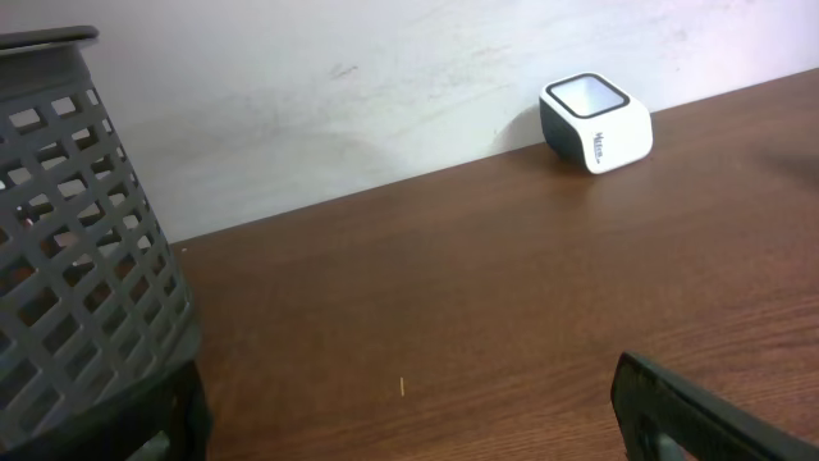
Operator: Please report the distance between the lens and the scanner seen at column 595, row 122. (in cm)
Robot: 47.1 centimetres.
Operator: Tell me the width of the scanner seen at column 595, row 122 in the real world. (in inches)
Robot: 4.8 inches.
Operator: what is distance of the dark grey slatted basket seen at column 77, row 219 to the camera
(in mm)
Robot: 278 millimetres.
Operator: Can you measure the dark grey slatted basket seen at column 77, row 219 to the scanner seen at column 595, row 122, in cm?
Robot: 49.1 centimetres.
